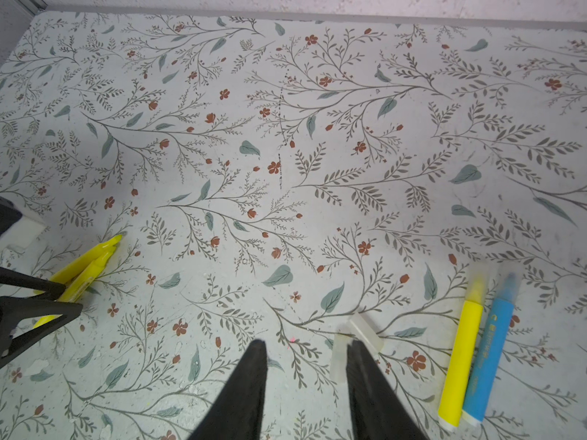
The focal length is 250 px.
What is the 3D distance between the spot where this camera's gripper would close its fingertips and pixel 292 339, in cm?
17.1

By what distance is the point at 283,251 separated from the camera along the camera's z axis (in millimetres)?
281

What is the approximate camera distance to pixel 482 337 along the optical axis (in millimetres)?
212

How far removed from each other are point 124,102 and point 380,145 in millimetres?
404

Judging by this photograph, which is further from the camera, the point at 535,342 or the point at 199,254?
the point at 199,254

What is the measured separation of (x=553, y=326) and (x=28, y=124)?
761 millimetres

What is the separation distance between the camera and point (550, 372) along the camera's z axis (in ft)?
0.652

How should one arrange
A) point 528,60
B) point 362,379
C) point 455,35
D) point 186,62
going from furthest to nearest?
1. point 186,62
2. point 455,35
3. point 528,60
4. point 362,379

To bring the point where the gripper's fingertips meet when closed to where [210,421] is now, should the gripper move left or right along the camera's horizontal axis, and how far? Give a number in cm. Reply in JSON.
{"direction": "left", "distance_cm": 2.6}

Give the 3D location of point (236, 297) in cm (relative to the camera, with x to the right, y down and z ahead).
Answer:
(-6.3, 8.0, 27.9)

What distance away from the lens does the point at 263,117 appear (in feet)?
1.109

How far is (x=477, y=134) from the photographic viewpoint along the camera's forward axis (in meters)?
0.265

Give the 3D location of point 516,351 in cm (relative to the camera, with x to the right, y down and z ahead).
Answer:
(19.8, 10.9, 20.8)

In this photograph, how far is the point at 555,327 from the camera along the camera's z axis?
205 mm

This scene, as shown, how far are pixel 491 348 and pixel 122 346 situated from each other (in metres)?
0.376

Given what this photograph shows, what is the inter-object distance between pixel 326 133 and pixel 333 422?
0.289m

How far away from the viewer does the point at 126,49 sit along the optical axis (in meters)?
0.444

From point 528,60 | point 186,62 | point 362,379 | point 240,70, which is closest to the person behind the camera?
point 362,379

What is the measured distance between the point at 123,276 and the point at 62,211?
0.152 meters

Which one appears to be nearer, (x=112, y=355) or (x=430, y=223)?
(x=430, y=223)

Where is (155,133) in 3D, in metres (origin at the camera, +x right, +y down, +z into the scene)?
(-0.202, -0.120, 0.374)

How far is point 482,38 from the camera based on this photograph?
295 mm

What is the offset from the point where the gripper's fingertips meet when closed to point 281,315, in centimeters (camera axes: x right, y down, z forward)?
(-1.8, 4.5, 16.7)

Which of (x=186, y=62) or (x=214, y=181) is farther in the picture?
(x=186, y=62)

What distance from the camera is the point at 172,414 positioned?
0.261m

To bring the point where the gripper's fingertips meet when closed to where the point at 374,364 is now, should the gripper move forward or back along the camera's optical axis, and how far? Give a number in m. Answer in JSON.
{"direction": "back", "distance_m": 0.017}

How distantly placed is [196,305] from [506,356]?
30.9 centimetres
